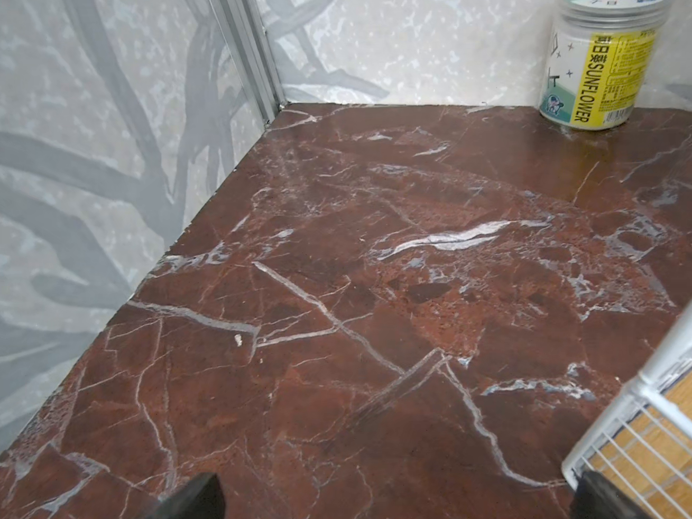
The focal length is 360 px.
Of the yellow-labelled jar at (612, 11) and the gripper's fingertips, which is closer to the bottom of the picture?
The gripper's fingertips are nearer the bottom of the picture than the yellow-labelled jar at (612, 11).

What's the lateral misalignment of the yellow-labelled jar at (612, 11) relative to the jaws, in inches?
6.2 inches right, approximately.

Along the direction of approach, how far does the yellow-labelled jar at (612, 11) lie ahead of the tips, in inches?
Close to 10.1 inches.

